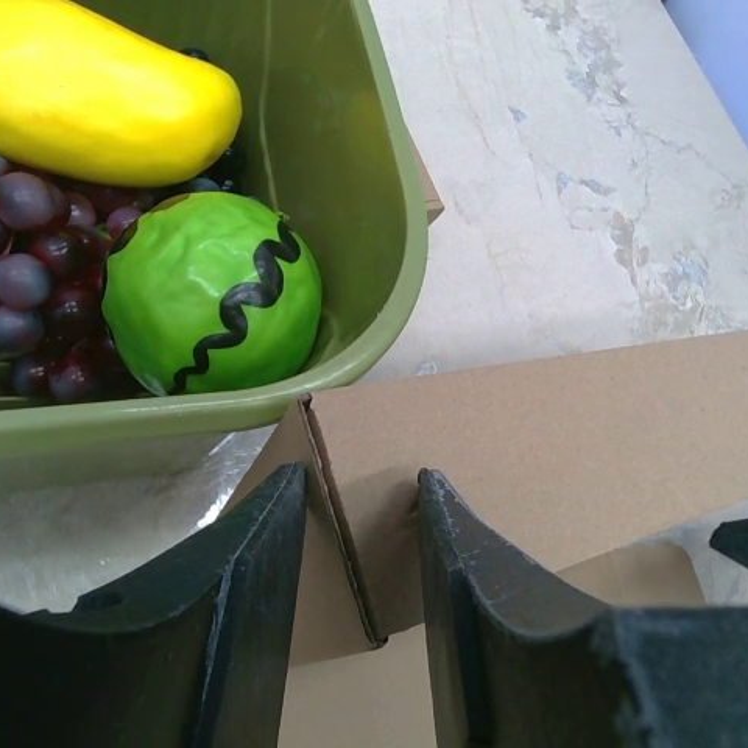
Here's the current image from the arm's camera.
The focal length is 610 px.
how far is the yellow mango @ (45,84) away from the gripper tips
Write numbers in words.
nineteen centimetres
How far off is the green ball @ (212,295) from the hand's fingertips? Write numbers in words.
nine centimetres
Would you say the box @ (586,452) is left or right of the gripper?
right
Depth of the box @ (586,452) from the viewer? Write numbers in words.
seventeen centimetres
